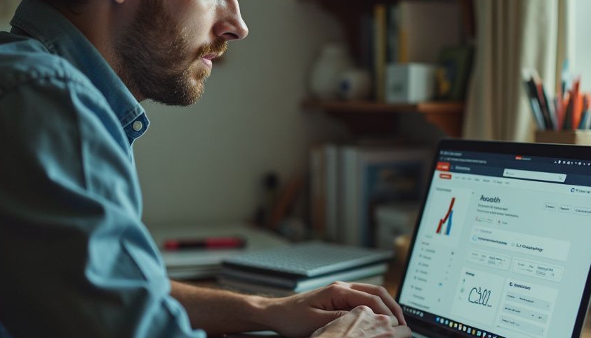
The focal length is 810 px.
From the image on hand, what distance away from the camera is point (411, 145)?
2227 mm

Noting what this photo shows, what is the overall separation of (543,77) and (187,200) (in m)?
1.16

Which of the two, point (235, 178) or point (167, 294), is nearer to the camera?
point (167, 294)

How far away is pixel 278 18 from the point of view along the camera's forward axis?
2.41 m

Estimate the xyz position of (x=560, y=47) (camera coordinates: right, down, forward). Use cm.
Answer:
(53, -24, 162)

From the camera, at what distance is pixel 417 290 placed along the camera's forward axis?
1237 millimetres

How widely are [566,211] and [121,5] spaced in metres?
0.63

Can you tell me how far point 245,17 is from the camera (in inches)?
93.0

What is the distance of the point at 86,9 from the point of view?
104cm

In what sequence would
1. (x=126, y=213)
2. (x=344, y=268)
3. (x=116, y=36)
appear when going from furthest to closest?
(x=344, y=268) → (x=116, y=36) → (x=126, y=213)

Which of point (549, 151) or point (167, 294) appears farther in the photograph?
point (549, 151)

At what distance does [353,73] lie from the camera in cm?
220

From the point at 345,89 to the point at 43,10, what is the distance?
128 cm

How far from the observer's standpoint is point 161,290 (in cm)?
77

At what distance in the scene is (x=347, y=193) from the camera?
2.17 metres

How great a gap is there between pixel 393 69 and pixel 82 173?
129cm

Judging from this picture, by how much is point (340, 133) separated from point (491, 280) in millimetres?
1432

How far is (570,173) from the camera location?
1063 millimetres

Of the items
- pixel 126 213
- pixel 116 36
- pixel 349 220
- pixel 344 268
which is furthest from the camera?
pixel 349 220

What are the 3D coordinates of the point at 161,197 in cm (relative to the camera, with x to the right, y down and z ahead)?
(-39, 8, 237)

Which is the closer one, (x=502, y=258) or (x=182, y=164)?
(x=502, y=258)

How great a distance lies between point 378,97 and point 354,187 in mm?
250

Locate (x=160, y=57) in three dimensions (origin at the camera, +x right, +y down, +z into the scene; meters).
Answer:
(-0.18, -0.15, 1.10)
